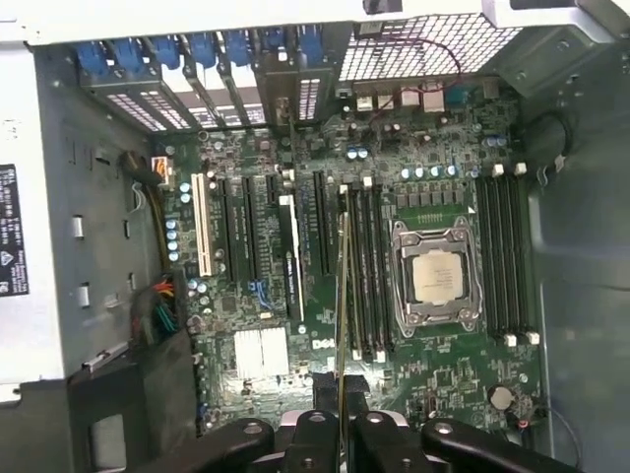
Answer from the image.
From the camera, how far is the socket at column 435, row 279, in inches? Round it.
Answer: The depth is 13 in.
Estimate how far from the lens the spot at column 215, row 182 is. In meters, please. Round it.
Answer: I'd say 0.34 m.
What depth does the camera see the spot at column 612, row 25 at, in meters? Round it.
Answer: Somewhere near 0.21 m.
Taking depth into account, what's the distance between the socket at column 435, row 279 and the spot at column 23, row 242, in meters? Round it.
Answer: 0.29 m or so.
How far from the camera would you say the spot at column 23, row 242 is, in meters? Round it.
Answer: It's about 0.19 m away.
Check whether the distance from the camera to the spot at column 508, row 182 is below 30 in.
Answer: yes
